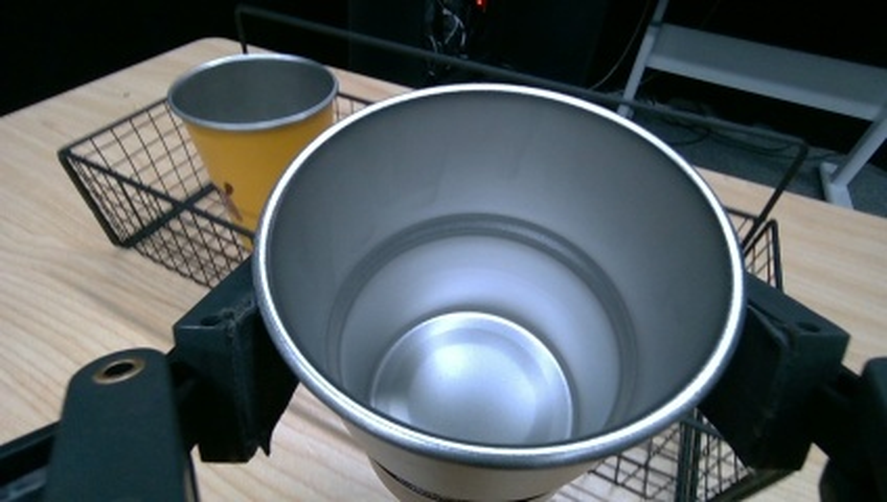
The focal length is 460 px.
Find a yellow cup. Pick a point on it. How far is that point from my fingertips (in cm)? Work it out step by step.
Where the fingertips would meet: pixel (478, 277), depth ≈ 11.2 cm
Yellow cup: pixel (249, 101), depth ≈ 28.0 cm
Forward = object depth - fingertip depth = 28.0 - 11.2 = 16.8 cm
Right of the fingertips ≈ -12.8 cm
Down from the fingertips ≈ -9.9 cm
Distance = sqrt(forward^2 + right^2 + down^2) = sqrt(16.8^2 + (-12.8)^2 + (-9.9)^2) = 23.3 cm
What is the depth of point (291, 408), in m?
0.232
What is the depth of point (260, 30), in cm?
128.1
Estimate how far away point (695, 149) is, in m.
1.650
